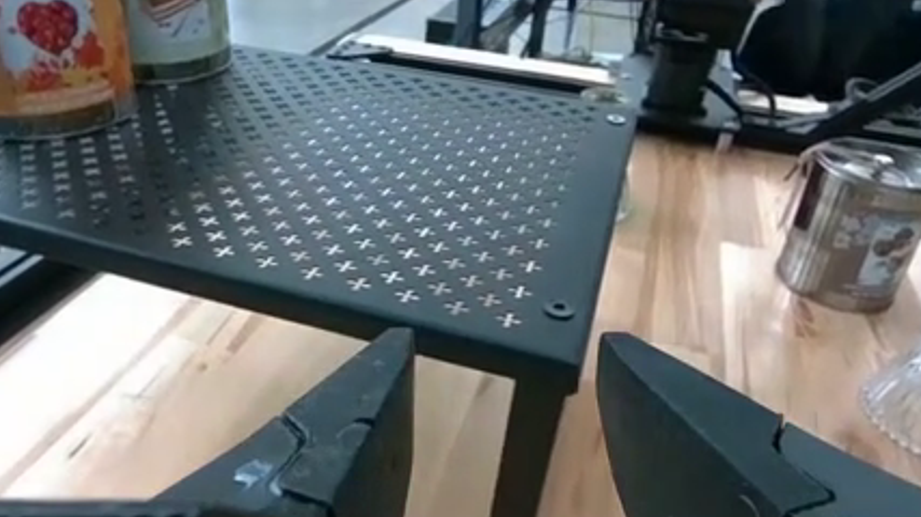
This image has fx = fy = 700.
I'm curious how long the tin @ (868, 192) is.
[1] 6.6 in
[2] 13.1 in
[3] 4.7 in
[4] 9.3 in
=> 3
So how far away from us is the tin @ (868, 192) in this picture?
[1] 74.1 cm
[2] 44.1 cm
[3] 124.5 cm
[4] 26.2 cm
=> 2
